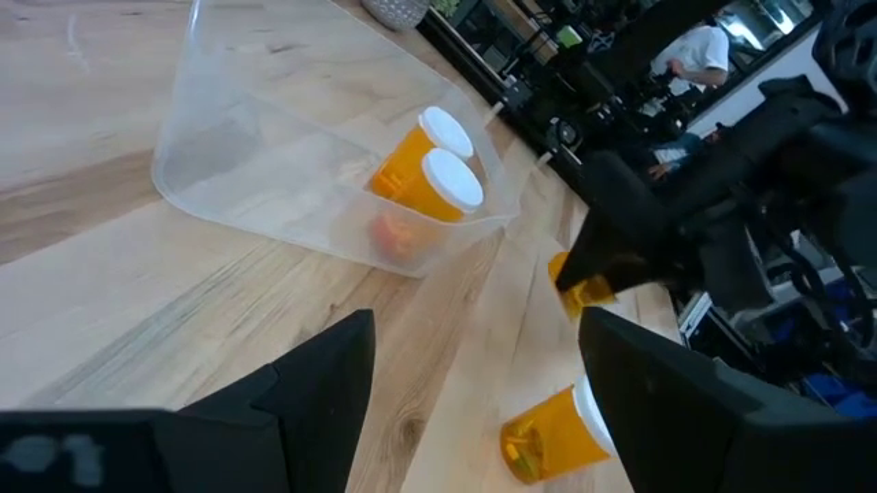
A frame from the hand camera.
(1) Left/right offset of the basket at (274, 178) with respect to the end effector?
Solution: Left by 88 mm
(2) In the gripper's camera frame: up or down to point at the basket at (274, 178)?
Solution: Up
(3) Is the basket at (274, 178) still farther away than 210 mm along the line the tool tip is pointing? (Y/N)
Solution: N
